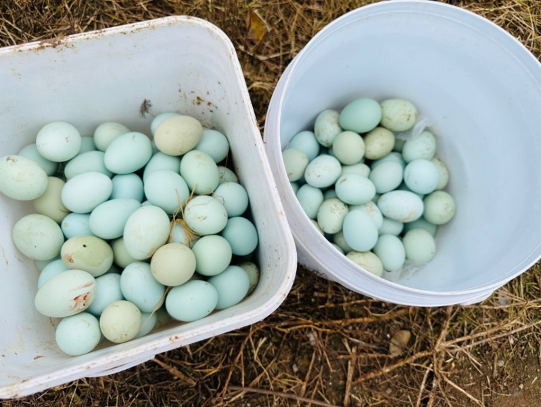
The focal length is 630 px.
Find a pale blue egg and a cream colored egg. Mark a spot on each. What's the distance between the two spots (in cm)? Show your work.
Pale blue egg: pixel (146, 231), depth ≈ 57.9 cm
Cream colored egg: pixel (66, 294), depth ≈ 56.2 cm
Offset across the image ≈ 8.7 cm
Depth offset = 57.9 - 56.2 = 1.7 cm
Distance = √(offset across the image² + depth offset²) = √(8.7² + 1.7²) = 8.9 cm
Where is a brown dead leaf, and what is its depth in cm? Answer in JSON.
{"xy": [255, 26], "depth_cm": 84.4}
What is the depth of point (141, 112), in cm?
70.1
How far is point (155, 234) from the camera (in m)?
0.583
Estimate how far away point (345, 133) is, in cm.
73.1
